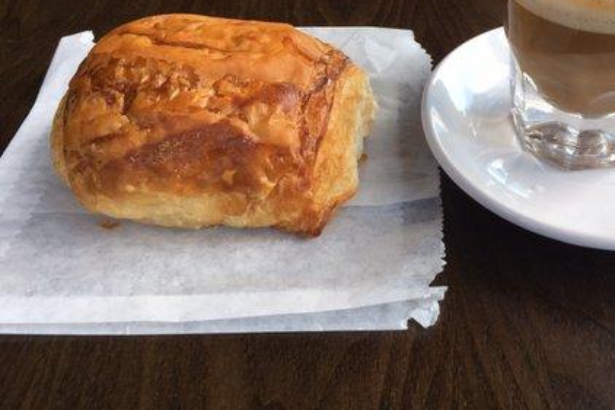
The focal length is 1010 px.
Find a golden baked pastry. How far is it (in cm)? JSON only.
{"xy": [214, 126], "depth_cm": 33.3}
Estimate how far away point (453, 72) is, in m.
0.401
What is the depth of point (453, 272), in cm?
33.2
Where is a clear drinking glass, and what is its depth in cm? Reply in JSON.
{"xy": [590, 56], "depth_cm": 35.8}
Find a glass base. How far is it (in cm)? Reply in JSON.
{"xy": [576, 129], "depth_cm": 39.6}
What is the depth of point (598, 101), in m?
0.379
